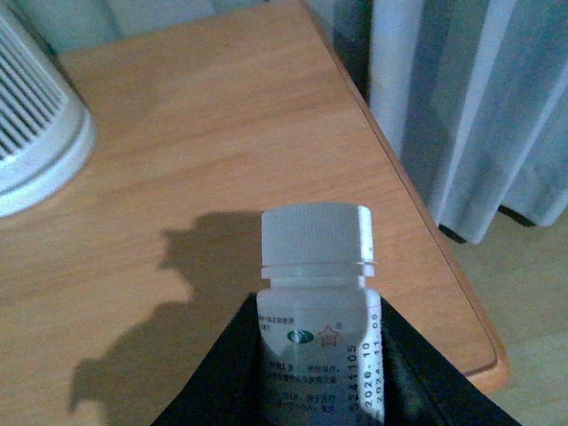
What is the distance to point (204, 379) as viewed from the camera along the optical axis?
0.068 meters

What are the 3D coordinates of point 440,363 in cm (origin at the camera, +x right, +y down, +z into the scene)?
(3.0, 2.9, 7.2)

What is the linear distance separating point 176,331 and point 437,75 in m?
0.412

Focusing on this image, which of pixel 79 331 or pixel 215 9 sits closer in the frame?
pixel 79 331

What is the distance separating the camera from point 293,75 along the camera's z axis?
32.3 centimetres

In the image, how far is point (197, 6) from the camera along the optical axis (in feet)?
1.247

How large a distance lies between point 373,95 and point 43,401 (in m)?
0.405

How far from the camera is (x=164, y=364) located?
0.626 ft

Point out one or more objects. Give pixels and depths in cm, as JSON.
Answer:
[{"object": "small white medicine bottle", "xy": [317, 277], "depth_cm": 8.2}, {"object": "nightstand", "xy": [213, 132], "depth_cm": 29.1}]

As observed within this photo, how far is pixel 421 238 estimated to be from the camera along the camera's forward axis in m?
0.216

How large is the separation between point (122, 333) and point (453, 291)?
0.578 feet

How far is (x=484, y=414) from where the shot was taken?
6.1cm

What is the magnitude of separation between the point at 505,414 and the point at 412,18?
419mm

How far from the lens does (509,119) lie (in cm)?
52.6

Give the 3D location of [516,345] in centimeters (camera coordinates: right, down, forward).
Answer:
(40.4, 23.1, 65.4)

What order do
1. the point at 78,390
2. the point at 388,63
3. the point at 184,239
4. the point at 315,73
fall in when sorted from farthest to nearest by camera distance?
1. the point at 388,63
2. the point at 315,73
3. the point at 184,239
4. the point at 78,390

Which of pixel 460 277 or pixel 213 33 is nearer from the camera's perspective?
pixel 460 277

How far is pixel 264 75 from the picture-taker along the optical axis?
1.074 ft
